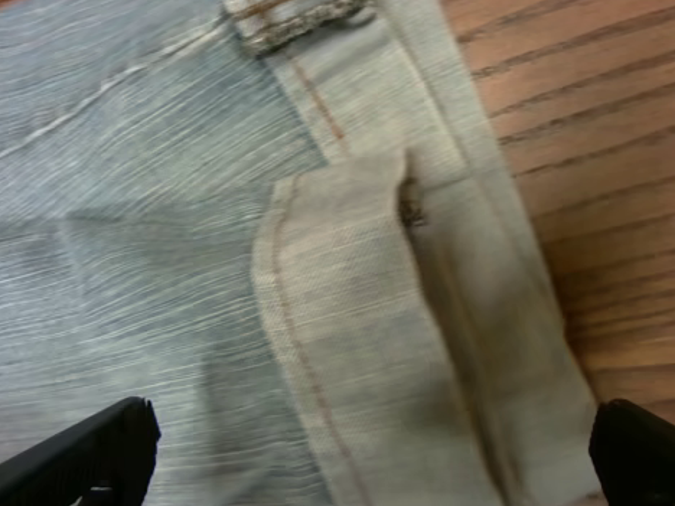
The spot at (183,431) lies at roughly 16.2 cm from the camera.
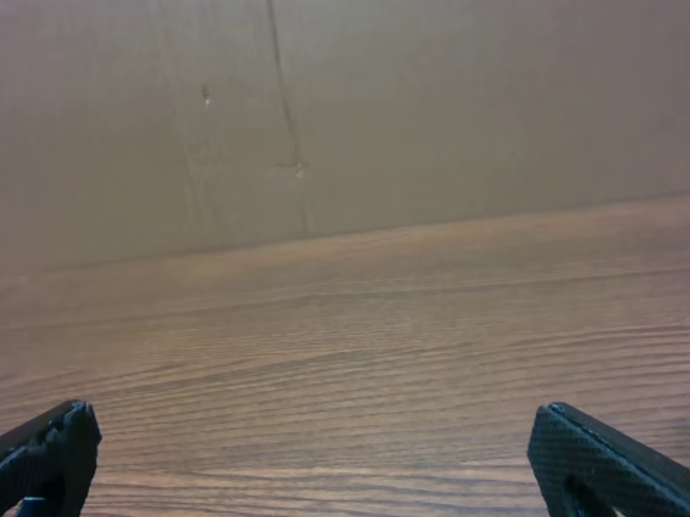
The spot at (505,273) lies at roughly 49.2 cm from the camera.
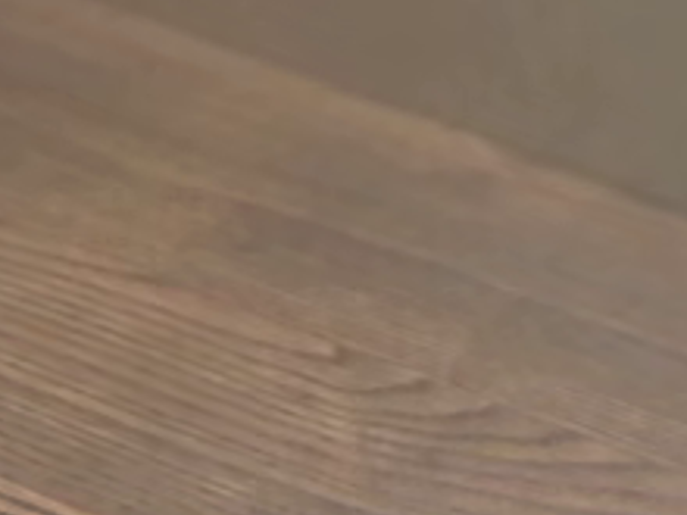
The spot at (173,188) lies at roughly 48.5 cm from the camera.
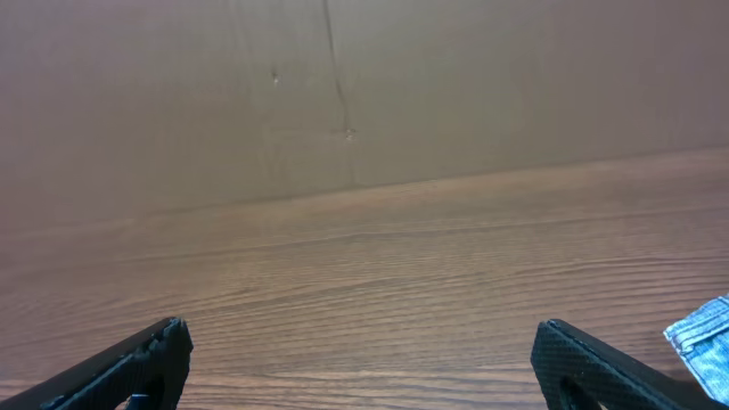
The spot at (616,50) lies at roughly 52.2 cm from the camera.
